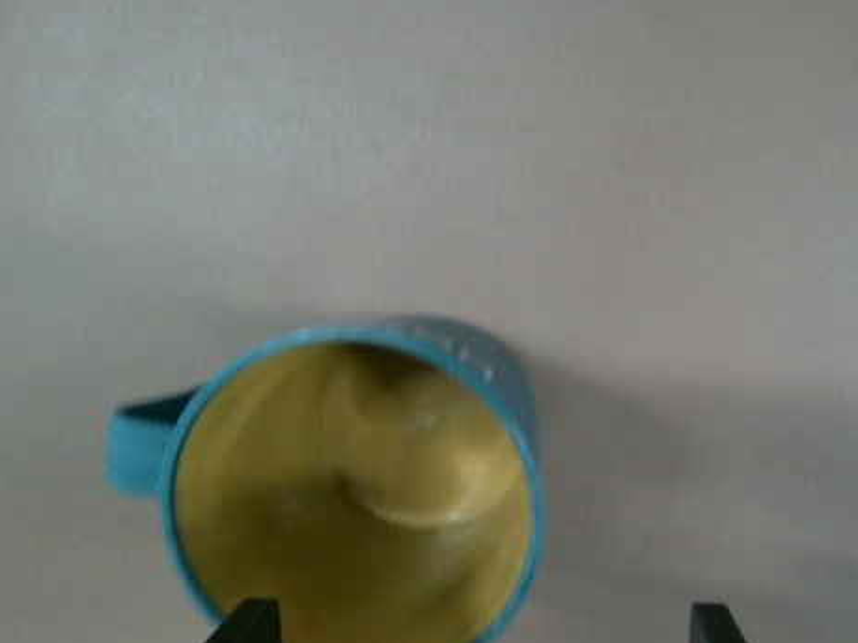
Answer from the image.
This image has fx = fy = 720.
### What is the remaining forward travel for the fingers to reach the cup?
roughly 8.9cm

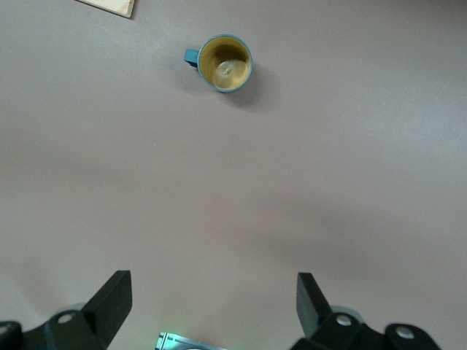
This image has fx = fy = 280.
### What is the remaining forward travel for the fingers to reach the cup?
roughly 37.5cm

